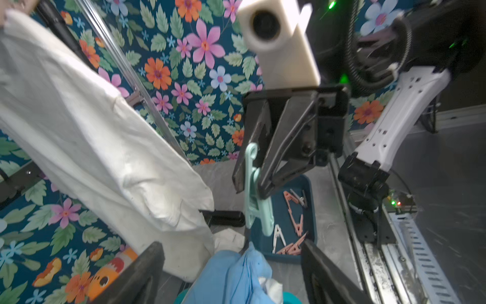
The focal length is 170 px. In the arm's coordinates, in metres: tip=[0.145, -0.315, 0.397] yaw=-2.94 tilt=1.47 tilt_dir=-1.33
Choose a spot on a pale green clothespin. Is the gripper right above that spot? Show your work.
Pale green clothespin: pixel (254, 189)
Spot straight below the gripper: below the image
Offset right in the image: about 0.013 m
Offset up in the image: about 0.045 m
Image right, in the arm's axes = (cos(yaw), sin(yaw)) = (cos(-2.94), sin(-2.94)) = (-0.980, -0.200)
Image up, in the arm's axes = (-sin(yaw), cos(yaw)) = (0.200, -0.980)
Move = offset right * image right + offset up * image up = 0.013 * (-0.980, -0.200) + 0.045 * (0.200, -0.980) = (-0.004, -0.047) m
Target = tip + move = (0.145, -0.315) + (-0.004, -0.047) = (0.141, -0.362) m
Length of the move = sqrt((-0.004)^2 + (-0.047)^2) = 0.047 m
Lined up (within 0.02 m)? 0.047 >= 0.02, so no
